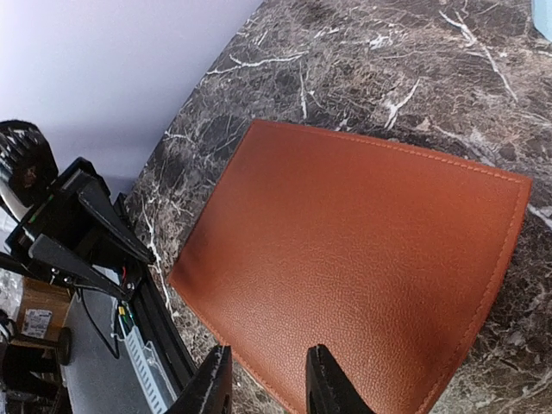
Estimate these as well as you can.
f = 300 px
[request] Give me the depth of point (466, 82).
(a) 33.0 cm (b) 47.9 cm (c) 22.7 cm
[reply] c
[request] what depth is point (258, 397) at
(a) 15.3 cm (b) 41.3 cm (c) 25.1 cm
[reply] c
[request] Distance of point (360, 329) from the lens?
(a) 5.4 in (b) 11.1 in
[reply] a
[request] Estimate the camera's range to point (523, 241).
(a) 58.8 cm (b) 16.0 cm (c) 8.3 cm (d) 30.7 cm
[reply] b
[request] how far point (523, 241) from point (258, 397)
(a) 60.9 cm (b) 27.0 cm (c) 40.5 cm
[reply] b
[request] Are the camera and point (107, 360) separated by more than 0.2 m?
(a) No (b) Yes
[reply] b
